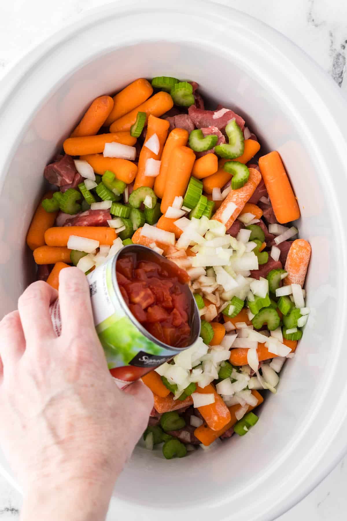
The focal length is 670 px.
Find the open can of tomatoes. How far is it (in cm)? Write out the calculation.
Location: (139, 312)
Opposite edges: (135, 244), (142, 375)
Apparent span = sqrt((142 - 135)^2 + (375 - 244)^2) = 131 px
Actual span: about 8.2 cm
Distance from the camera = focal length * actual span / apparent span = 670 * 8.2 / 131 = 41.9 cm
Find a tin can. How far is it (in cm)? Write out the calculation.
Location: (125, 326)
Opposite edges: (97, 268), (151, 370)
Apparent span = sqrt((151 - 97)^2 + (370 - 268)^2) = 115 px
Actual span: about 7.0 cm
Distance from the camera = focal length * actual span / apparent span = 670 * 7.0 / 115 = 40.8 cm
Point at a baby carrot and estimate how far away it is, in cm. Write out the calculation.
Location: (148, 153)
Opposite edges: (135, 190), (160, 119)
Apparent span = sqrt((160 - 135)^2 + (190 - 119)^2) = 75 px
Actual span: about 6.4 cm
Distance from the camera = focal length * actual span / apparent span = 670 * 6.4 / 75 = 57.2 cm
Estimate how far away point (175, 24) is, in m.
0.510
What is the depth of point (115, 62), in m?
0.534
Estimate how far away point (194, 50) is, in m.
0.523
